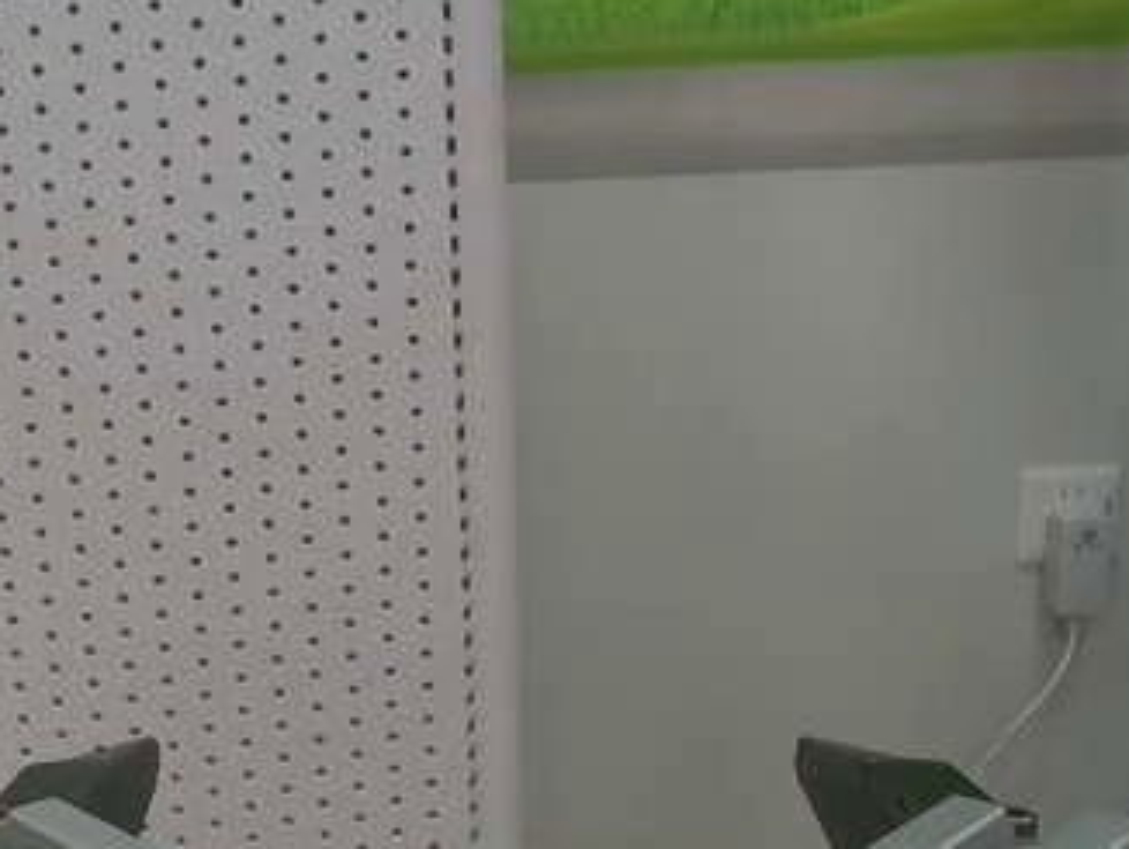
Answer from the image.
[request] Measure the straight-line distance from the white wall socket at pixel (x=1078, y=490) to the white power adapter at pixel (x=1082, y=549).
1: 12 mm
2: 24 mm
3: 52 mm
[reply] 3
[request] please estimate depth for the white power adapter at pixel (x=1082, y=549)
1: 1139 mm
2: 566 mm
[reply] 1
